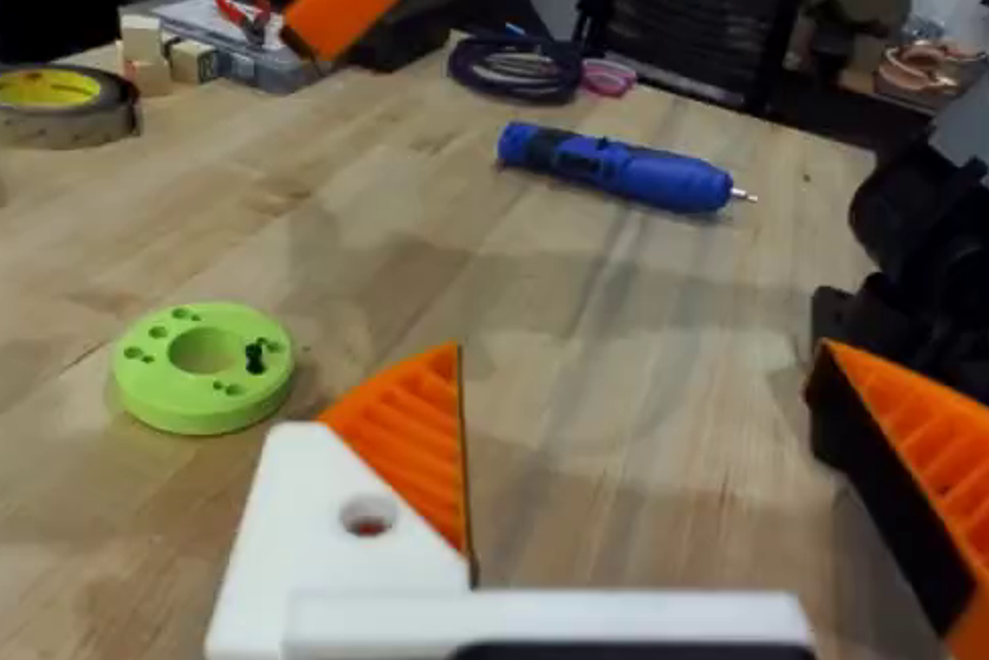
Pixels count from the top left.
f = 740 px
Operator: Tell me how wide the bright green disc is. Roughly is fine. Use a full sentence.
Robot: Measured across, the bright green disc comes to 0.09 meters.
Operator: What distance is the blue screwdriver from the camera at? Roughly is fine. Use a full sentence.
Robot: Measured from the camera, the blue screwdriver is 0.62 meters away.
